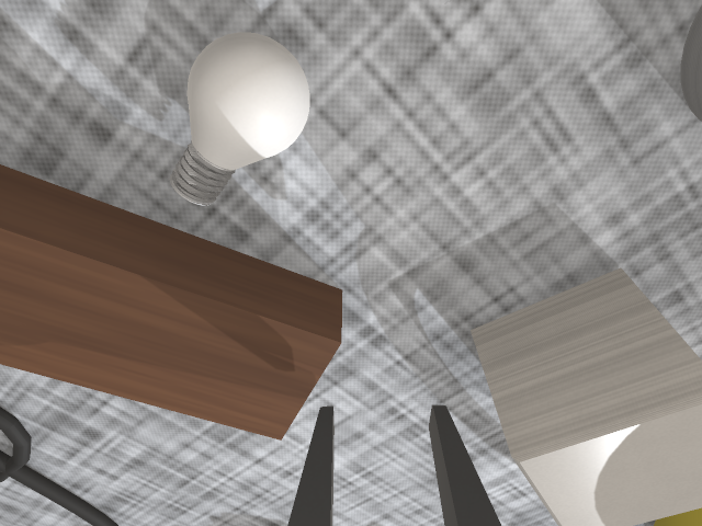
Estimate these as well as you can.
**From this vantage point, how far off is the bulb at <238, 111>? Answer in centimeters. Number only.**
8.9

**How far are point <417, 312> and the block at <156, 311> from each other? Answer in centimeters. Number only.**
7.9

**Could you check which is nearer to the camera, point <426, 81> or point <521, 225>?**
point <426, 81>

**Depth of the block at <156, 311> from the viewer? Answer in centimeters. Number only.**
11.9

**From the camera, how far is point <106, 138>? Answer in centimeters. Number only.**
11.8

**Please tell me the depth of point <417, 312> as seen from the camera. Answer in centimeters. Number only.**
15.1

**please estimate depth for point <614, 58>
Answer in centimeters. Number only.**
10.8

